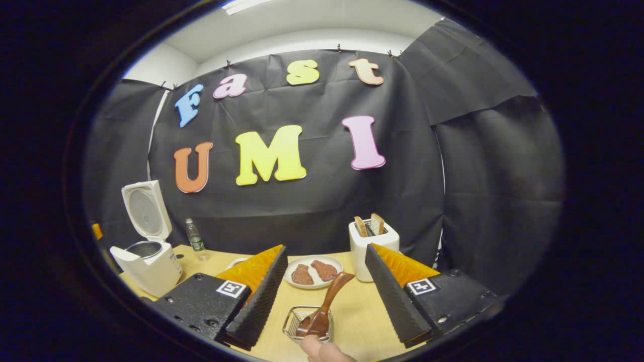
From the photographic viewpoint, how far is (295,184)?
73.6 cm

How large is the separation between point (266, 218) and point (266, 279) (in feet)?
2.258

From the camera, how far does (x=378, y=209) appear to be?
0.742 m

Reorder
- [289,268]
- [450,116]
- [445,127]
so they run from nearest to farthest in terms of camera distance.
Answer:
[289,268] < [450,116] < [445,127]

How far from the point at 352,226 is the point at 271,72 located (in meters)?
1.090

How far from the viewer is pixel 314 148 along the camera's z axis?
0.746m

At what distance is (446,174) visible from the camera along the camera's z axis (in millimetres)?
680

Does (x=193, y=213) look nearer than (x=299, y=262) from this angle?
No

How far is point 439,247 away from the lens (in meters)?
0.748

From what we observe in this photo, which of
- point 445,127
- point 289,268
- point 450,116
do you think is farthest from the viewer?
point 445,127

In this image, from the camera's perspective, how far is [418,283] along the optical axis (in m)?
0.065

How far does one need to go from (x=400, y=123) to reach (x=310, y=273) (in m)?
0.902

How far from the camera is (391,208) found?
0.743 metres

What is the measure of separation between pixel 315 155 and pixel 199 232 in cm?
80.1

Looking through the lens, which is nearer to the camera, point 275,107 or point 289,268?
point 289,268

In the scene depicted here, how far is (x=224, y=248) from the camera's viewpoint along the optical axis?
0.694 metres

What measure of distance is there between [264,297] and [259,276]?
2.0 cm

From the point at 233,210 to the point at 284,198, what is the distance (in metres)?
0.282

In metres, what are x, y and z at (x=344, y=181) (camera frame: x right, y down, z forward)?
(0.099, -0.013, 0.733)

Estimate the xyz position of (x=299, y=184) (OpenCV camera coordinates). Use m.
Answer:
(-0.111, 0.001, 0.737)

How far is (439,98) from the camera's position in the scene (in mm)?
584

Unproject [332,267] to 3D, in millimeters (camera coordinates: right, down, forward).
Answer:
(33, 330, 493)

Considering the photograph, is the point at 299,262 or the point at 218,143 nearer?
the point at 299,262
